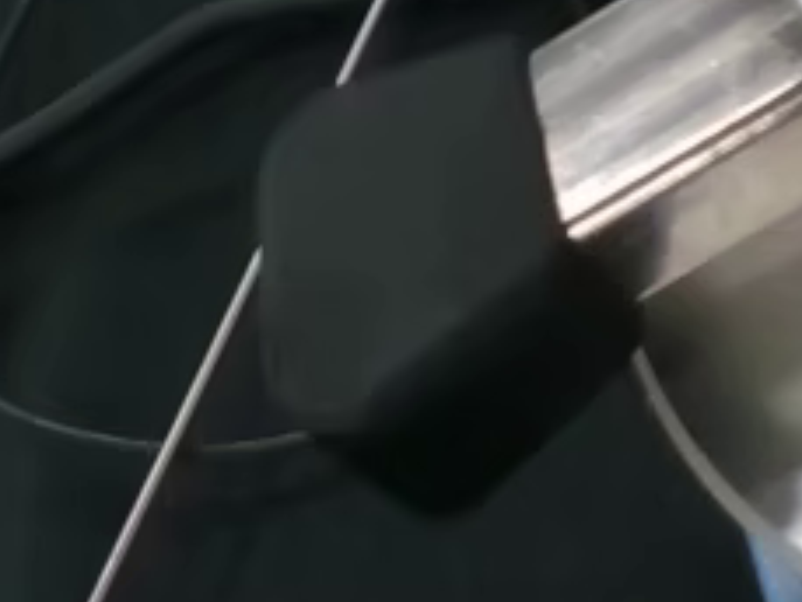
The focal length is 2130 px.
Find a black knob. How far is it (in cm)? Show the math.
Pixel: (432, 299)
Endpoints: (260, 357), (564, 230)
Apparent span = √((564 − 260)² + (357 − 230)²) = 329 px
Real span ≈ 3.1 cm
Depth = focal length × real span / apparent span = 2130 × 3.1 / 329 = 20.1 cm
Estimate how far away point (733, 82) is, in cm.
18.7
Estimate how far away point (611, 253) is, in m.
0.189
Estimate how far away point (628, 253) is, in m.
0.190
